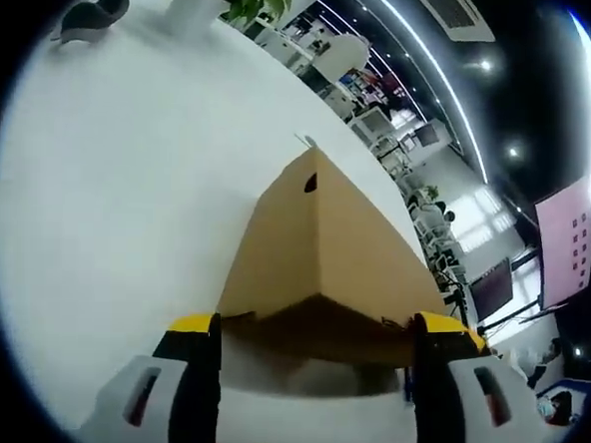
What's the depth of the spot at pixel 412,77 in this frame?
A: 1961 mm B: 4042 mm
B
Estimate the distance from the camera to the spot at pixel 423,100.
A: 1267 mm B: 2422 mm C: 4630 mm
C
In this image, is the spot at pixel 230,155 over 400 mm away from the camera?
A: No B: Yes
A
